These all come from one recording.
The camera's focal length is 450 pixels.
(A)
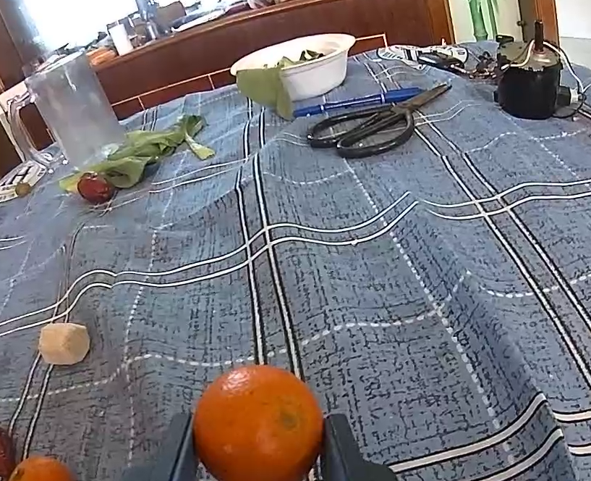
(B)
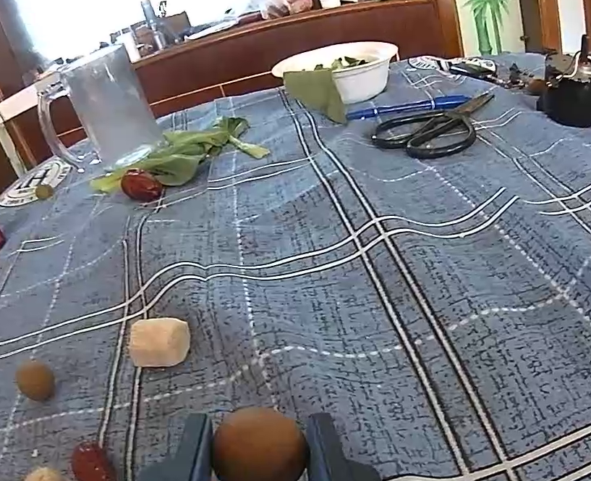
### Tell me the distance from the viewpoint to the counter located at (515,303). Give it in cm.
19.5 cm

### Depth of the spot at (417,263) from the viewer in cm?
22.5 cm

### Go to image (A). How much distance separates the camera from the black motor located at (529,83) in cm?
32.4 cm

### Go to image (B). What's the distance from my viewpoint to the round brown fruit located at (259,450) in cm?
10.4 cm

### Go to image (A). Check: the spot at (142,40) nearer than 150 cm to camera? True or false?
true

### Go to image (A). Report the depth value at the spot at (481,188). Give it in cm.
27.3 cm

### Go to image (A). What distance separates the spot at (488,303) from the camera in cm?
17.0 cm

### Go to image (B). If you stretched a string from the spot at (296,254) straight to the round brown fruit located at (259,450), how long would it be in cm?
17.0 cm

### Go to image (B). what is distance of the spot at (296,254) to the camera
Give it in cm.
26.9 cm

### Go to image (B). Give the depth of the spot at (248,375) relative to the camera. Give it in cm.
18.8 cm

